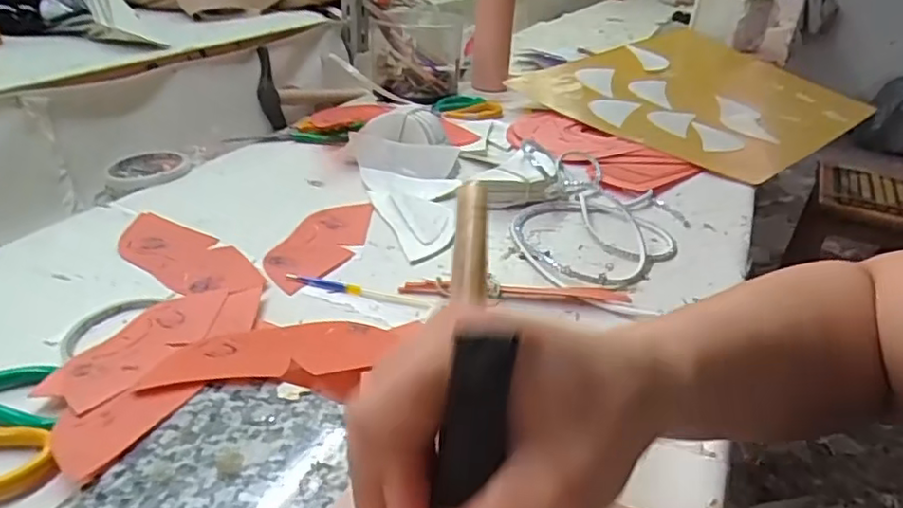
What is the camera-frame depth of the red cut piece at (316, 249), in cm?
59.5
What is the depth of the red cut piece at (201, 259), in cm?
55.4
